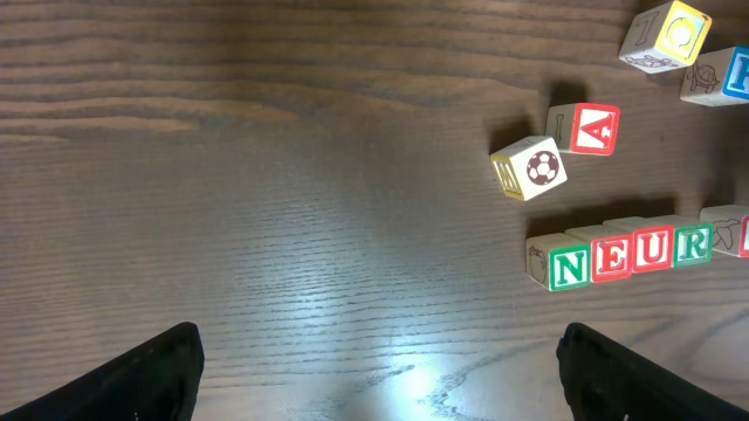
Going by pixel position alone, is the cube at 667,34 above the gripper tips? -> Yes.
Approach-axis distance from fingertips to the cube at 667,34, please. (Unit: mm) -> Still 180 mm.
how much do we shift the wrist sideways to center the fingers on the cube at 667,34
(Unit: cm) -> Looks like 17.6 cm right.
